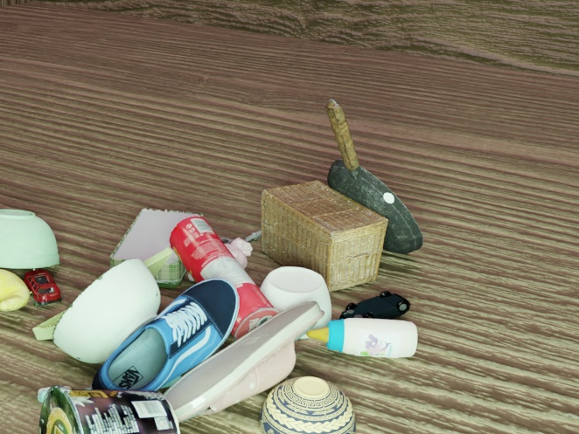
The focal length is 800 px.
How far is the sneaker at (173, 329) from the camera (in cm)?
96.8
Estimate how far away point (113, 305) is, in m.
0.986
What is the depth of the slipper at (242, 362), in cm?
96.8
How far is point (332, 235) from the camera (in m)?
1.236
